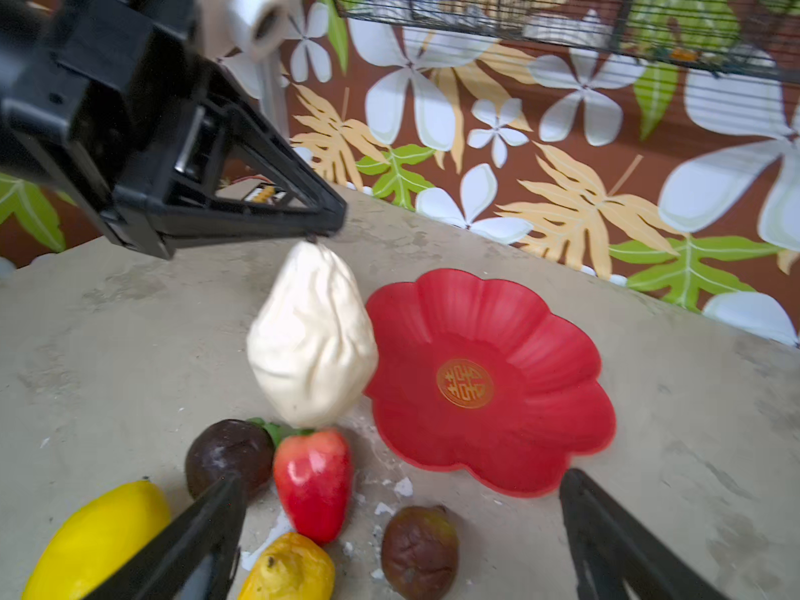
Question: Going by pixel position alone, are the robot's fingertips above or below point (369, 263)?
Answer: Below.

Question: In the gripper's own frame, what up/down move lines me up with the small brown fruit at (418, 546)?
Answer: 5.6 in down.

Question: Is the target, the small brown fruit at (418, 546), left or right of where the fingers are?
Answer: Right.

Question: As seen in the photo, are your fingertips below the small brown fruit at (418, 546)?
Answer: No.

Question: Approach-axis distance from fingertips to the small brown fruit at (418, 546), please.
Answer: 2.6 in.

